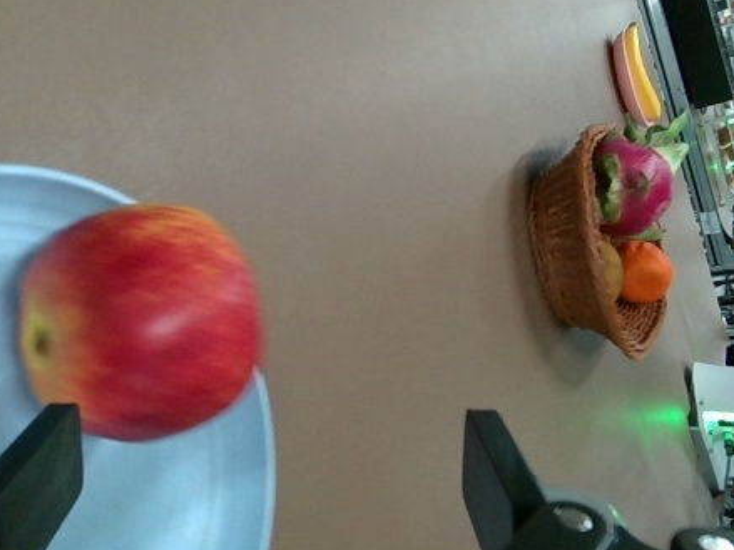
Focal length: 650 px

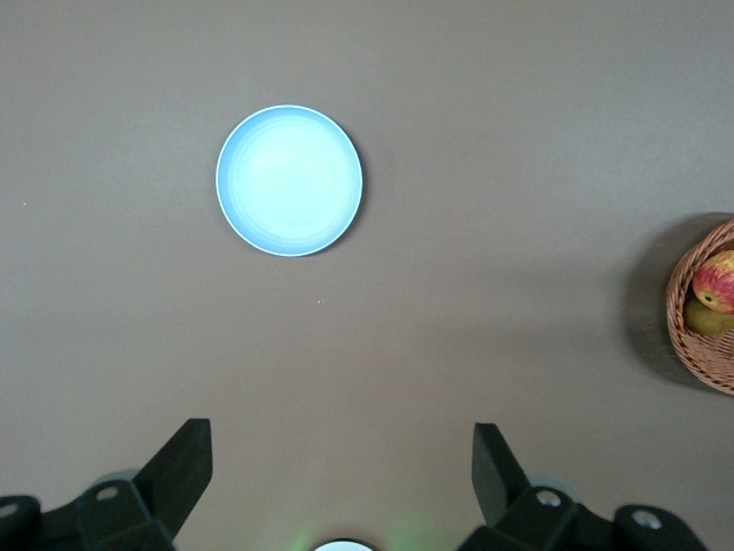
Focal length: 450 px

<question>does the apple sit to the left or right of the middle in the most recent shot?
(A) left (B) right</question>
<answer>(B) right</answer>
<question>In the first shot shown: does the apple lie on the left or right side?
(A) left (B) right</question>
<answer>(A) left</answer>
